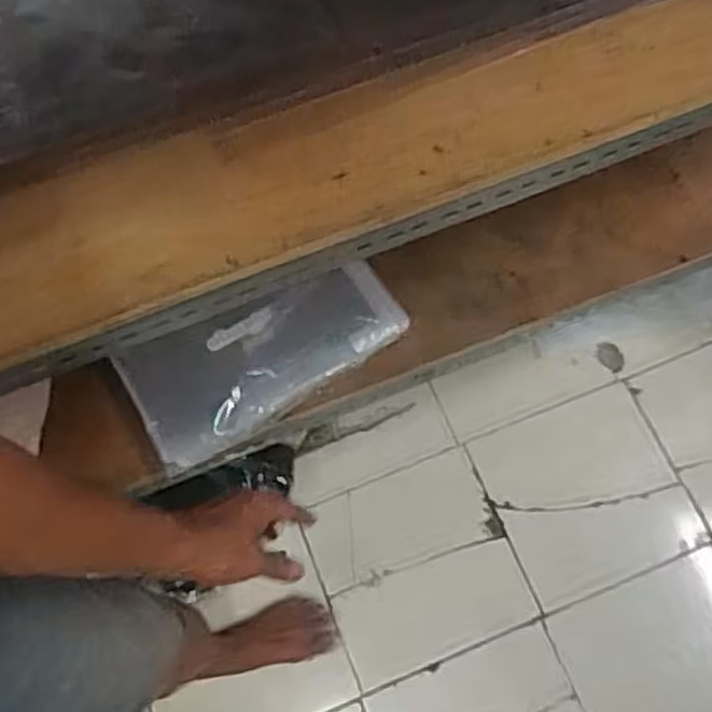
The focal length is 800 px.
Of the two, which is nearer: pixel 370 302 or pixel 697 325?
pixel 370 302

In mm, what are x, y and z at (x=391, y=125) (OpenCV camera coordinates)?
(29, -187, 644)

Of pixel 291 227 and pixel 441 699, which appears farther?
pixel 441 699

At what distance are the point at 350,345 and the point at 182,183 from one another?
352 mm

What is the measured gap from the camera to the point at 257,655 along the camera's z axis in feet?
3.861

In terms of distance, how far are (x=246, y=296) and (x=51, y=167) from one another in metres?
0.189

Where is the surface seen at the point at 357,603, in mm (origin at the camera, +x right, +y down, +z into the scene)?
(2, 381, 1230)

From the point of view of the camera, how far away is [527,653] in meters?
1.195

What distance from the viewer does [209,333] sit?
3.121 ft

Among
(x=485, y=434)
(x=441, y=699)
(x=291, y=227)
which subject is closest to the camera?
(x=291, y=227)

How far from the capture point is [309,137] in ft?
2.111

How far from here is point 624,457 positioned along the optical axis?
4.276 feet

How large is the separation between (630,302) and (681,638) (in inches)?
20.96

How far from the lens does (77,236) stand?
0.618m

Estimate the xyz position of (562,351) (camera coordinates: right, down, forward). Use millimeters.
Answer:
(352, -7, 1351)

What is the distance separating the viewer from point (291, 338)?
945 mm

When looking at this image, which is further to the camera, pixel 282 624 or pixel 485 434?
pixel 485 434

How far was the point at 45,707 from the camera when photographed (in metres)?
0.630

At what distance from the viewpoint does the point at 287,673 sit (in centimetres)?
118.0

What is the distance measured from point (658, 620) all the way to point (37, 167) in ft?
3.490

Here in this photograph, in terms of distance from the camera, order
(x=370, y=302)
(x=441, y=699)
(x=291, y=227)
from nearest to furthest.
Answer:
(x=291, y=227), (x=370, y=302), (x=441, y=699)

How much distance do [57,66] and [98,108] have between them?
0.068 metres

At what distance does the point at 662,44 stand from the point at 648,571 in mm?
847
